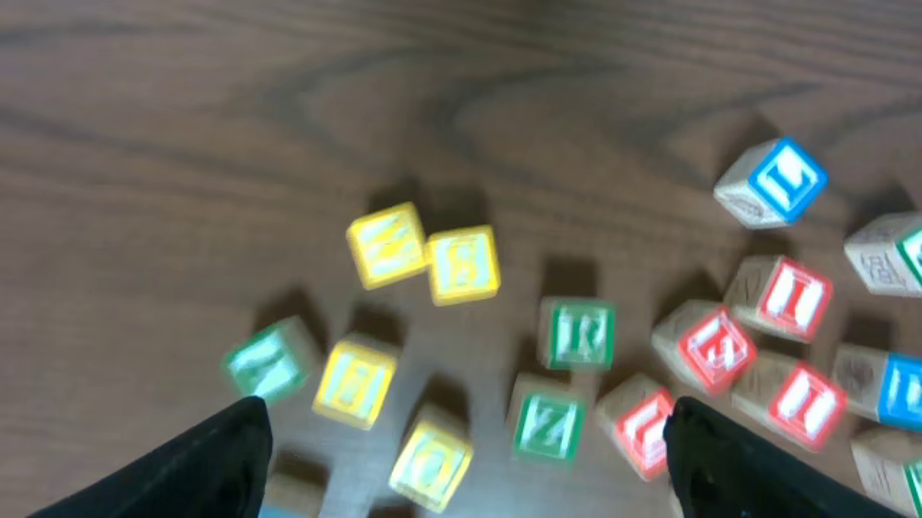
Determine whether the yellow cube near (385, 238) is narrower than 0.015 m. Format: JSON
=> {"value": false}
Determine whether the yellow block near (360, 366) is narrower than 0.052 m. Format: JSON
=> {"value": true}
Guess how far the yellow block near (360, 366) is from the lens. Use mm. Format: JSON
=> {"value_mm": 214}
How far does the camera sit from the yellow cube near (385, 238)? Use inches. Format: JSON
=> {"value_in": 8.5}
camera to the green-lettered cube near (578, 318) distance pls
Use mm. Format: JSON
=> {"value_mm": 218}
